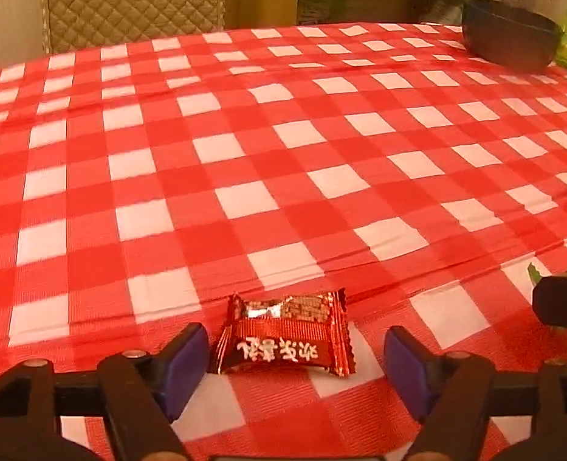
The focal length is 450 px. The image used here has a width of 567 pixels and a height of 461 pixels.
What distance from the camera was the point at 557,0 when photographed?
393 mm

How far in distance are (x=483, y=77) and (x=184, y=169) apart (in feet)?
1.053

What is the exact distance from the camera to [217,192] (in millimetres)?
243

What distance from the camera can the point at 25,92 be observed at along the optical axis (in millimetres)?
346

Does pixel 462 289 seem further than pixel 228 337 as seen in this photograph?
Yes

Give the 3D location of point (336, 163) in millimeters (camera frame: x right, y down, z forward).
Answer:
(32, -40, 270)

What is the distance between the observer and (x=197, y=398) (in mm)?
152

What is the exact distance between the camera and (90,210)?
0.227 m

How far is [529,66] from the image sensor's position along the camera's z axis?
44.0cm

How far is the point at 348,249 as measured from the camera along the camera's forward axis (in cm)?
21.4

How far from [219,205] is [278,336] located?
0.096 metres

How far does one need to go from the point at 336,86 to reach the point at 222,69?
10.3 cm

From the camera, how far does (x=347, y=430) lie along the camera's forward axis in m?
0.145

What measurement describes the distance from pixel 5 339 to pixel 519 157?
0.331 m

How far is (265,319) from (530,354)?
0.371 ft

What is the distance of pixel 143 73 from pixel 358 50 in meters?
0.221

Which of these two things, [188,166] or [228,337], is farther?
[188,166]

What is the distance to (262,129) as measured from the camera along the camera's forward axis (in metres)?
0.297

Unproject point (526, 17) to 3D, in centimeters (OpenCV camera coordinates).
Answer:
(26.5, -23.2, 40.5)

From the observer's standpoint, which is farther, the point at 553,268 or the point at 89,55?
the point at 89,55

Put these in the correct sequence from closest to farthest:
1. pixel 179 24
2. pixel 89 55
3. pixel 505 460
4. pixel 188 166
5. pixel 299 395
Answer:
pixel 505 460 → pixel 299 395 → pixel 188 166 → pixel 89 55 → pixel 179 24

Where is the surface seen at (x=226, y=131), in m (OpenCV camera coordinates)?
(-0.037, -0.065, 0.292)

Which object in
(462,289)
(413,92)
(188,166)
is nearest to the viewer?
(462,289)
